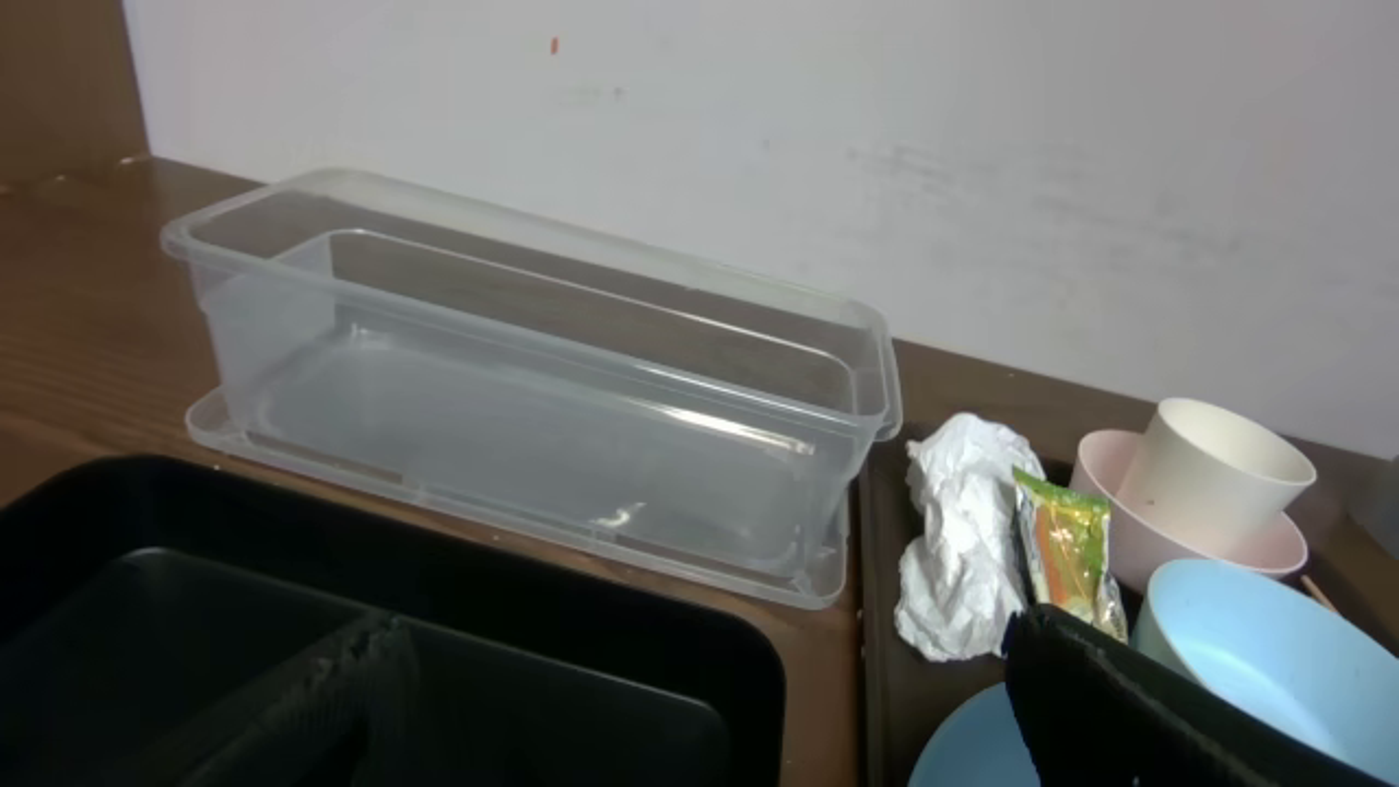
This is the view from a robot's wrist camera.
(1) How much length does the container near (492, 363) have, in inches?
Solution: Roughly 11.6 in.
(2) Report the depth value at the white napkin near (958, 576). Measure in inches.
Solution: Looks like 12.9 in.
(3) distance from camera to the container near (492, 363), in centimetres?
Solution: Roughly 30.3 cm from the viewpoint.
